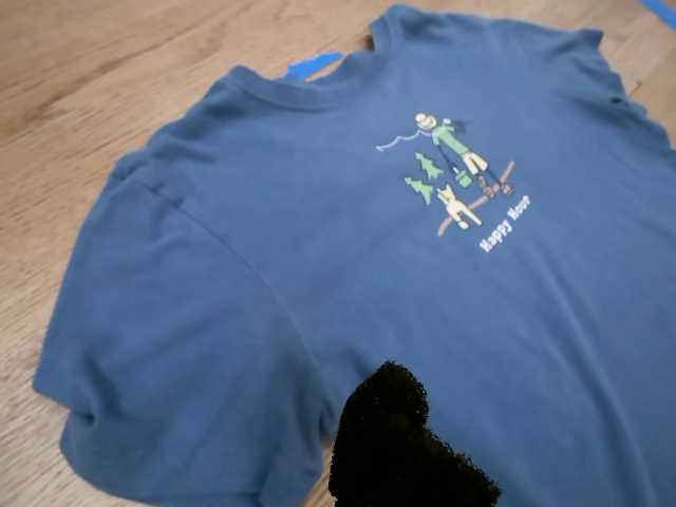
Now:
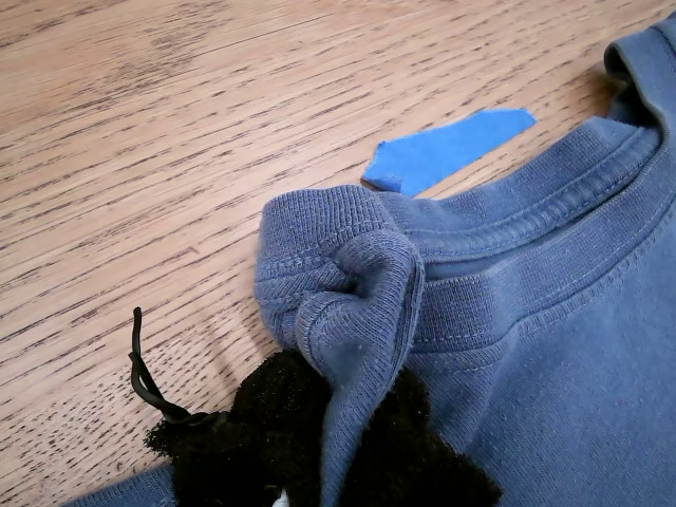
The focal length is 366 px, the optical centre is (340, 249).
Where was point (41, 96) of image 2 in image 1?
[179, 59]
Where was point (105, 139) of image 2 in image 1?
[202, 70]
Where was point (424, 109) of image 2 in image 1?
[303, 54]
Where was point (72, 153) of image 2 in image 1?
[194, 74]
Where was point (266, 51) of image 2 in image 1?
[245, 40]
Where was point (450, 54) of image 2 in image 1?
[311, 35]
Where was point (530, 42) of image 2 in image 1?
[343, 28]
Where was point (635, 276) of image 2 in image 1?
[372, 94]
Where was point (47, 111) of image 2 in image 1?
[182, 63]
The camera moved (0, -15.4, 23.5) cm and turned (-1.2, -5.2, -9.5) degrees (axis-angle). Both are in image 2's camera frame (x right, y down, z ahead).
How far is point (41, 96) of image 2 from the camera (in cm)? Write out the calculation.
Same point in image 1: (179, 59)
Lens distortion: small
Without the rotation = (179, 59) rotated by (1.2, 5.2, 9.5) degrees = (248, 34)
Disparity in x = 248 - 41 = 207 px
Pixels from centre = 248 - 340 = -92 px
Depth = (focal length * move right - pixels from centre * move ahead) / disparity = (366 * 0 - (-92) * 23.5) / 207 = (0 - (-2162)) / 207 = 2162 / 207 = 10.4 cm
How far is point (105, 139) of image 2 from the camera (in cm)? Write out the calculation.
Same point in image 1: (202, 70)
Lens distortion: small
Without the rotation = (202, 70) rotated by (1.2, 5.2, 9.5) degrees = (269, 48)
Disparity in x = 269 - 105 = 164 px
Pixels from centre = 269 - 340 = -71 px
Depth = (focal length * move right - pixels from centre * move ahead) / disparity = (366 * 0 - (-71) * 23.5) / 164 = (0 - (-1668.5)) / 164 = 1668.5 / 164 = 10.2 cm
